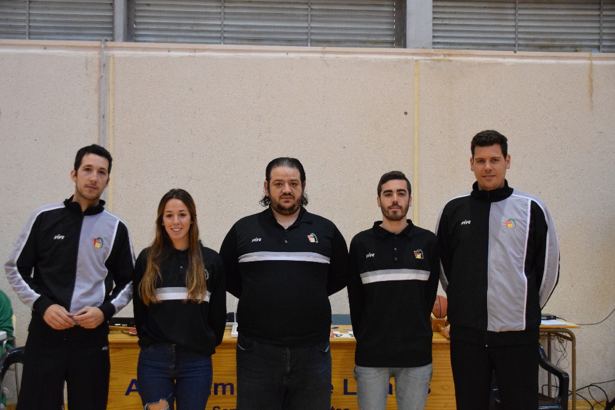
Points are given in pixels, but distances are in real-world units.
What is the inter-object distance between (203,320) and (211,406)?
4.09 ft

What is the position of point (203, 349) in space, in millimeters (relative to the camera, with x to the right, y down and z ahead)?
(-520, 725, 2393)

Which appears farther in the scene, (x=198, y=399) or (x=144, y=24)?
(x=144, y=24)

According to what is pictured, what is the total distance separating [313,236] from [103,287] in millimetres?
1156

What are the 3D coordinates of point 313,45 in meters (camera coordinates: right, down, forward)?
(0.06, -1.61, 4.82)

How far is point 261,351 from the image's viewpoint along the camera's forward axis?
2402 mm

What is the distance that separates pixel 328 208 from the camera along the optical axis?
4480mm

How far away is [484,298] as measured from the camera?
250 centimetres

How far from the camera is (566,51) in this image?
16.1 feet

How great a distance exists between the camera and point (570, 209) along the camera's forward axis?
4.55 m

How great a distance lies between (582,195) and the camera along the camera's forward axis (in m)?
4.55

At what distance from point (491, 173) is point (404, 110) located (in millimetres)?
2062

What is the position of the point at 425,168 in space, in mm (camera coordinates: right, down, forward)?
(1112, -348, 4504)

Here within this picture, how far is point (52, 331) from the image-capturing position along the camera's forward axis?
238 centimetres

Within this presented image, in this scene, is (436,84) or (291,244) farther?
(436,84)

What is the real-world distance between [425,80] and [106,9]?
3.21 m

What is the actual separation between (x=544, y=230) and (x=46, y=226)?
2.62 metres

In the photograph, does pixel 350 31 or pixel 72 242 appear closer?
pixel 72 242

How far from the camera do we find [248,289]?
2477 mm

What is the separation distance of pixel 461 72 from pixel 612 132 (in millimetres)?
1544

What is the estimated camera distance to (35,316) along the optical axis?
95.5 inches
